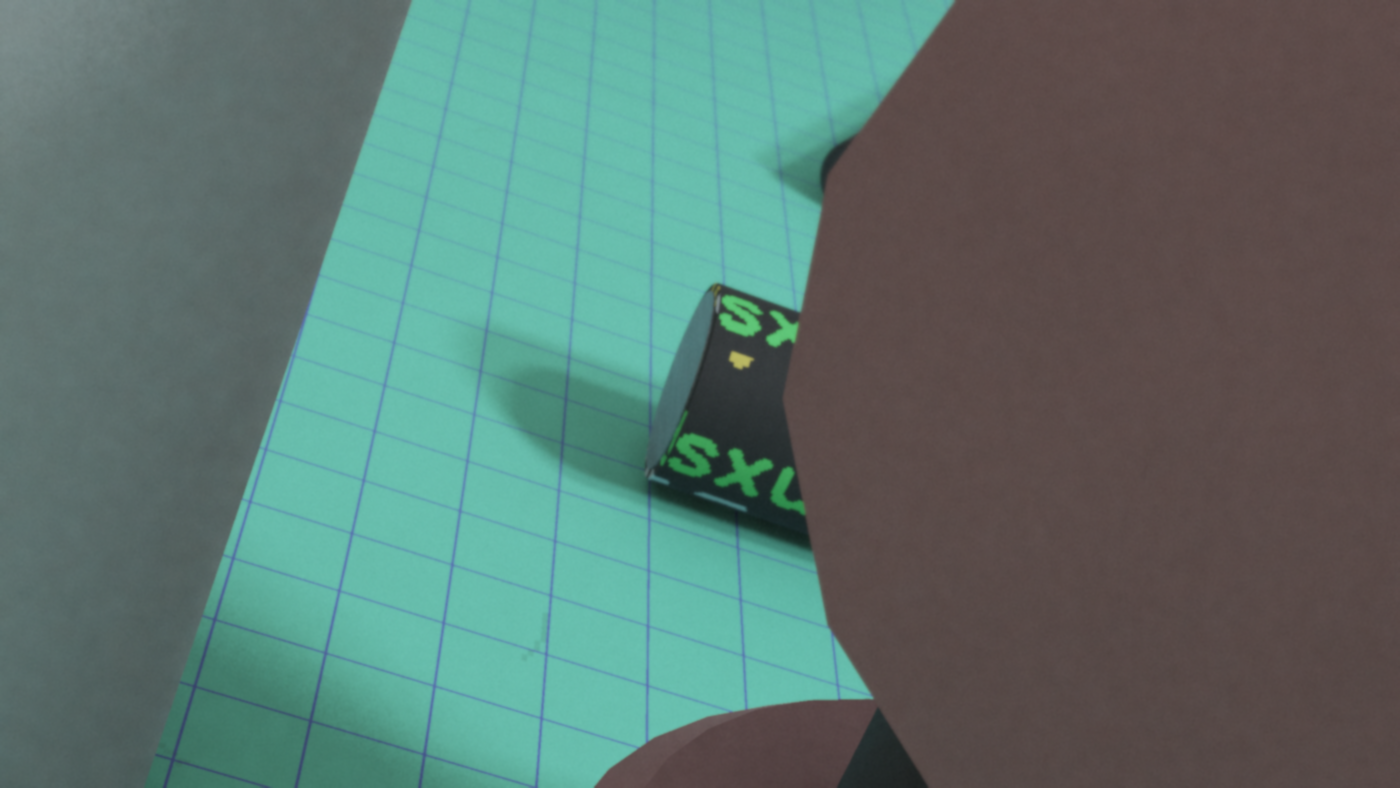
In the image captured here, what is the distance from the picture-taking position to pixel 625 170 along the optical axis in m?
0.381

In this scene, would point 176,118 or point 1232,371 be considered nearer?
point 1232,371

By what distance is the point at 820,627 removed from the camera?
282 mm

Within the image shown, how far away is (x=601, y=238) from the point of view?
355mm

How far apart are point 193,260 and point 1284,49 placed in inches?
3.14

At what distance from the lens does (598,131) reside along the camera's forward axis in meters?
0.391

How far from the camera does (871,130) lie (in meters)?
0.135

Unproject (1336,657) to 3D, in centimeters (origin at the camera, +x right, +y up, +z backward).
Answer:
(3.3, -1.4, -12.5)

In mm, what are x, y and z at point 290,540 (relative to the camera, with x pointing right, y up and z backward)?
(-44, -16, -257)

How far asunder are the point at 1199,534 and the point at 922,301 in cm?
2.0

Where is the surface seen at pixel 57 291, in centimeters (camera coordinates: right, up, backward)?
(-4.3, 0.7, -16.0)

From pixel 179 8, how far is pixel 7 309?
2.4 cm

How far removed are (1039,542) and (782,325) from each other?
15.6 cm

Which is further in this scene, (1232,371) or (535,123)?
(535,123)

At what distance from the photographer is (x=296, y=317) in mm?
187

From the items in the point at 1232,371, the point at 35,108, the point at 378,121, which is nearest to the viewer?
the point at 1232,371

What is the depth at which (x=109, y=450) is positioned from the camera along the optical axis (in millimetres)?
171

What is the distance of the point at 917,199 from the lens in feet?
0.439

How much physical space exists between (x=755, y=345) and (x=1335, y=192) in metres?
0.166

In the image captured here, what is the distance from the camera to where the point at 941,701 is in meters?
0.139

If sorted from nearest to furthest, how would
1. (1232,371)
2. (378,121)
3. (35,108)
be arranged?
(1232,371) < (35,108) < (378,121)

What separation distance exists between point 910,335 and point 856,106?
1.049ft

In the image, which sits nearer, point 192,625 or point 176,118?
point 176,118
